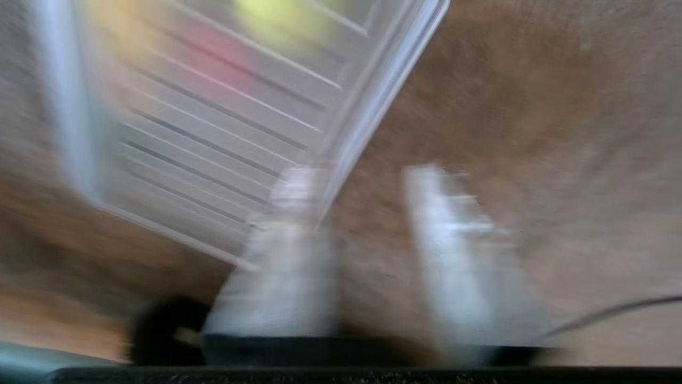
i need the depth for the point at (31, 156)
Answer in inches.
Approximately 14.8 inches.

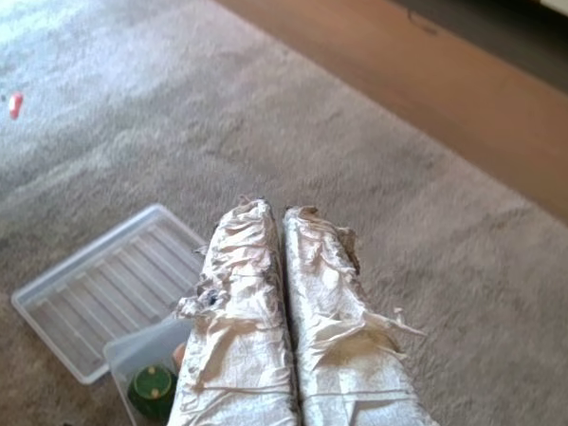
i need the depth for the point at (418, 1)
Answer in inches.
Approximately 57.1 inches.

